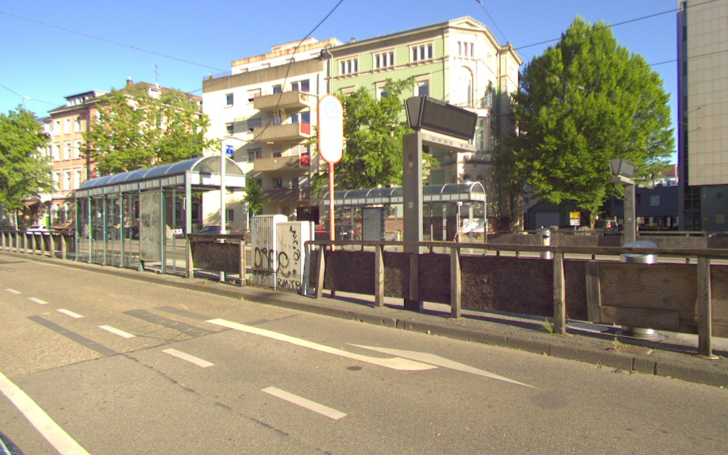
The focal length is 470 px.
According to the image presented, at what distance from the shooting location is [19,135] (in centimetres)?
5567

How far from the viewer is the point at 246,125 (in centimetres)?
4534

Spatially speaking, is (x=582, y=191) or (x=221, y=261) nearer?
(x=221, y=261)

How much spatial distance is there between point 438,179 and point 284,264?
91.3 feet

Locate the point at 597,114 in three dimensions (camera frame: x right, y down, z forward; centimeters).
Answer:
(1448, -678, 2855)

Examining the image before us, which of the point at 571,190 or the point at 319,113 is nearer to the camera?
the point at 319,113

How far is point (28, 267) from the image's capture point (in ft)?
56.8

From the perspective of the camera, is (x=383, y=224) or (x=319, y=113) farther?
(x=383, y=224)

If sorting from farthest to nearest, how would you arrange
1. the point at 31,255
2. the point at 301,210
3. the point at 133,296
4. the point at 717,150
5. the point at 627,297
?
the point at 301,210 → the point at 717,150 → the point at 31,255 → the point at 133,296 → the point at 627,297

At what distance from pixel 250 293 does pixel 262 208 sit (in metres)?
35.9

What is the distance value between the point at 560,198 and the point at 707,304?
27.2 m

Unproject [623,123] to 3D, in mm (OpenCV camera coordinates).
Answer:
(16412, -6363, 29110)

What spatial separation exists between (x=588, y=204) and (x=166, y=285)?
27961mm

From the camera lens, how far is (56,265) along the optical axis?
1722cm

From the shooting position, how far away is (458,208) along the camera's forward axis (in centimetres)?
2014

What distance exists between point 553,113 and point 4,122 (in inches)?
2392

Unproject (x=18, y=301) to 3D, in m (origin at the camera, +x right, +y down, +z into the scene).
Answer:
(-6.63, 1.38, 9.34)

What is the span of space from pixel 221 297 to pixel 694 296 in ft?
25.6

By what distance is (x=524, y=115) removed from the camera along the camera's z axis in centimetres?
3202

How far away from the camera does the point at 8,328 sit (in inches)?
277

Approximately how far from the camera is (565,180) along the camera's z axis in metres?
31.3

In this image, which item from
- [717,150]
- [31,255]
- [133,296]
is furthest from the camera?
[717,150]

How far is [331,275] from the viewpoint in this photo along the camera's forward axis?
8.26m
